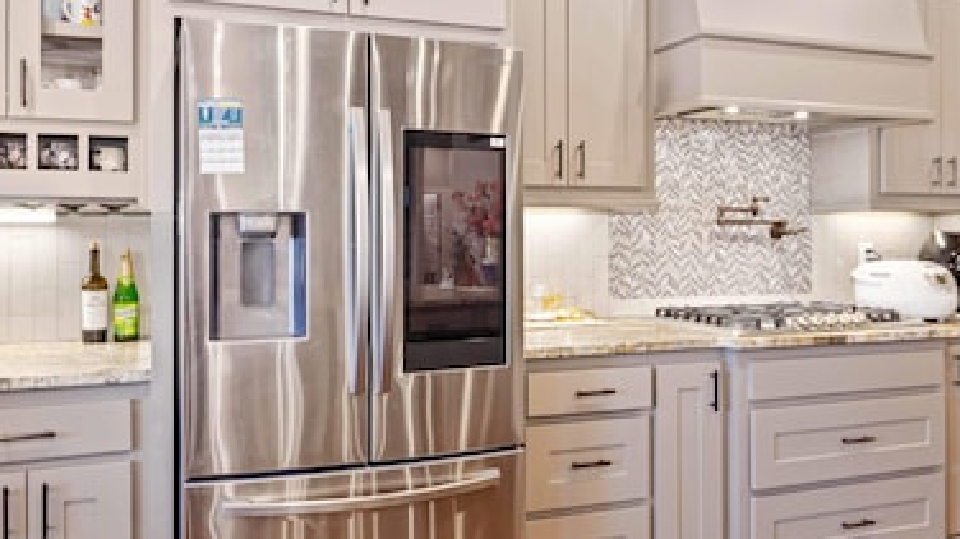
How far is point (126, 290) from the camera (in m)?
2.50
